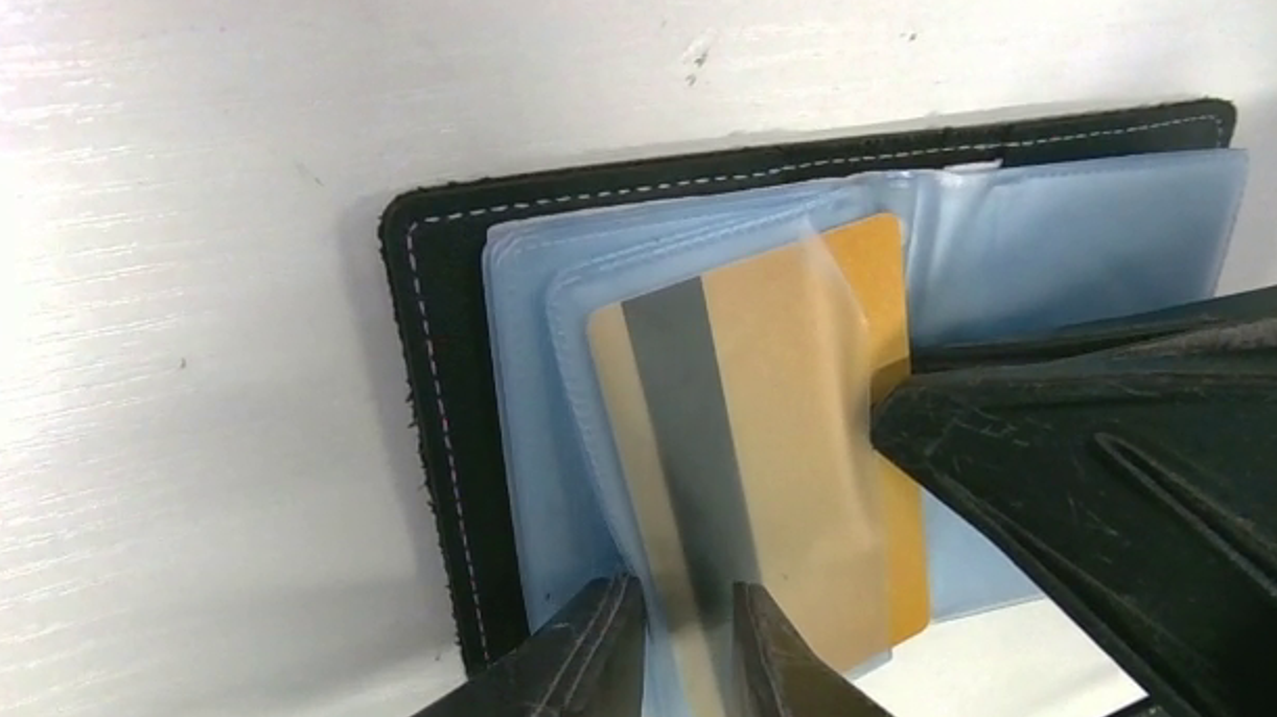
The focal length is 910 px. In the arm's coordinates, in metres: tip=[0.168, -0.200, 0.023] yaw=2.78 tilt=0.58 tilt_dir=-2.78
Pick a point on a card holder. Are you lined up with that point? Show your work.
Card holder: at (437, 222)
Where the gripper would land: (670, 578)
Offset right in the image ≈ -0.029 m
Offset up in the image ≈ 0.061 m
Image right, in the arm's axes = (cos(yaw), sin(yaw)) = (cos(2.78), sin(2.78)) = (-0.935, 0.354)
Image up, in the arm's axes = (-sin(yaw), cos(yaw)) = (-0.354, -0.935)
Move = offset right * image right + offset up * image up = -0.029 * (-0.935, 0.354) + 0.061 * (-0.354, -0.935) = (0.006, -0.067) m
Target = tip + move = (0.168, -0.200) + (0.006, -0.067) = (0.174, -0.267) m
Length of the move = sqrt(0.006^2 + (-0.067)^2) = 0.067 m
Lined up (within 0.02 m)? 0.067 >= 0.02, so no
